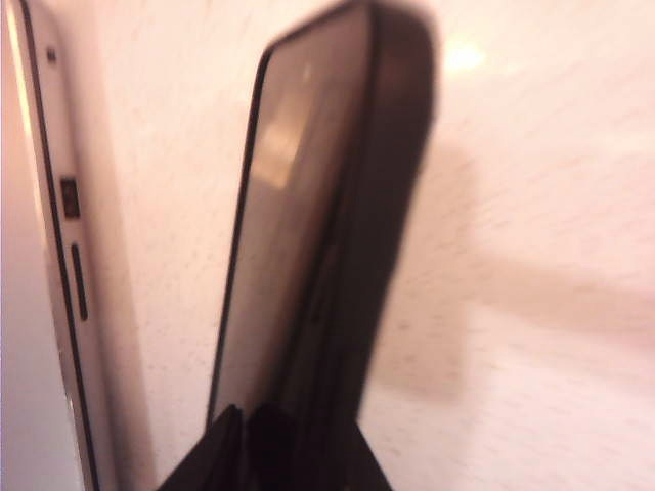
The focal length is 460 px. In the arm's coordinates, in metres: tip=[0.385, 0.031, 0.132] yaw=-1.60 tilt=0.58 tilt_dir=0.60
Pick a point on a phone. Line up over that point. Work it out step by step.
Phone: pixel (37, 53)
Spot straight below the gripper: (353, 363)
Error right in the image ≈ -0.100 m
Error up in the image ≈ 0.089 m
Image right, in the arm's axes = (cos(yaw), sin(yaw)) = (cos(-1.60), sin(-1.60)) = (-0.029, -1.000)
Image up, in the arm's axes = (-sin(yaw), cos(yaw)) = (1.000, -0.029)
Move = error right × image right + error up × image up = -0.100 × (-0.029, -1.000) + 0.089 × (1.000, -0.029) = (0.092, 0.097) m
New position = tip + move = (0.385, 0.031) + (0.092, 0.097) = (0.477, 0.128) m
Length of the move = √(0.092² + 0.097²) = 0.134 m
Lined up to begin with (within 0.02 m)? 0.134 ≥ 0.02, so no
